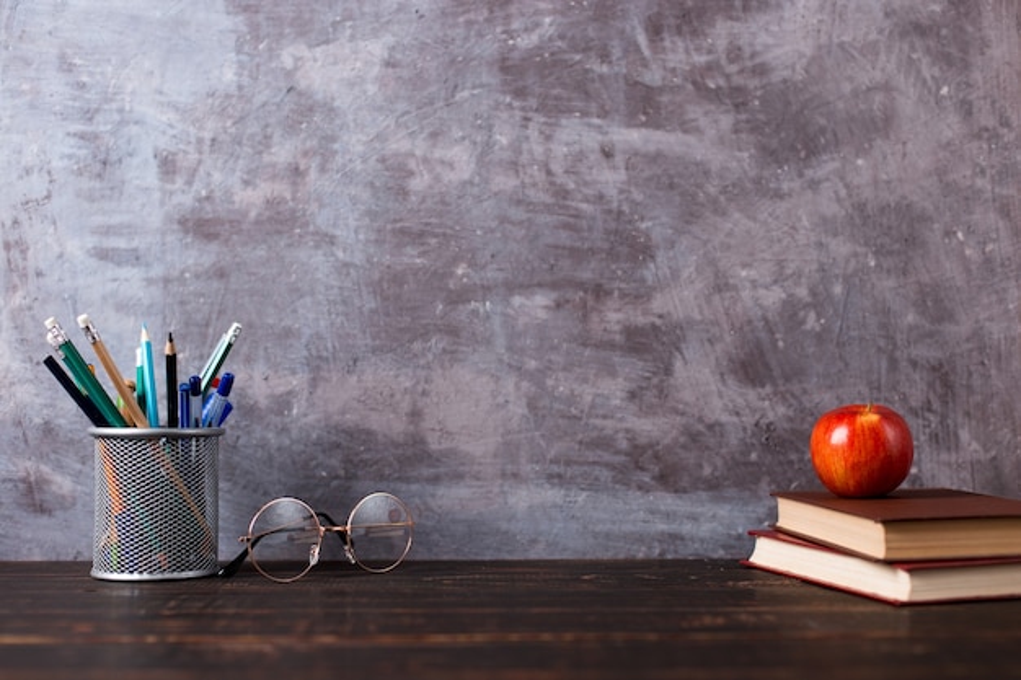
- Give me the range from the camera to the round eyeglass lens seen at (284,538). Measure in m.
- 1.26 m
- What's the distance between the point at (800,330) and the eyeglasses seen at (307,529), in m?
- 0.39 m
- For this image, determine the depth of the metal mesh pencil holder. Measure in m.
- 1.23 m
